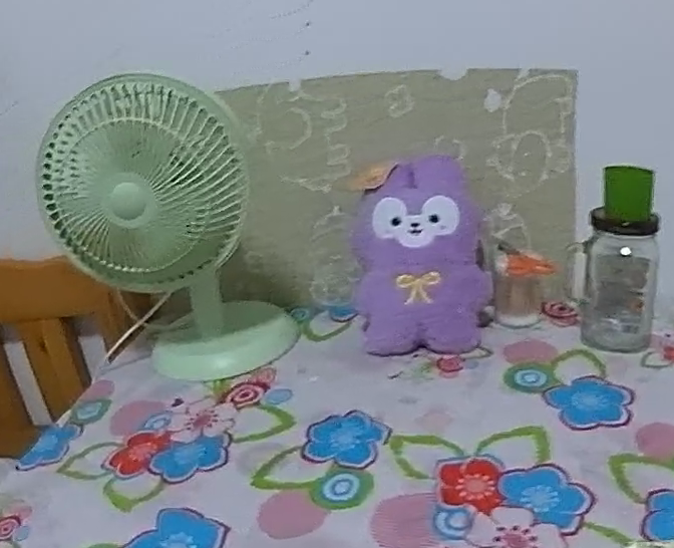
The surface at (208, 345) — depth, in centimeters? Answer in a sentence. The range from the camera to the surface at (208, 345) is 67.2 cm.
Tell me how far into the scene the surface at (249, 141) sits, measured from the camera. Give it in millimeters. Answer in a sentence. In this image, the depth of the surface at (249, 141) is roughly 741 mm.
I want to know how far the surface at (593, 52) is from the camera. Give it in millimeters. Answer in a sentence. From where the picture was taken, the surface at (593, 52) is about 629 mm away.
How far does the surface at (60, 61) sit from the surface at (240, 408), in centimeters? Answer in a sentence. A string stretched from the surface at (240, 408) to the surface at (60, 61) would measure 53.4 cm.
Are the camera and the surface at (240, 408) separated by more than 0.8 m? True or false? false
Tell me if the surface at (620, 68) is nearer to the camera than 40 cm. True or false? false
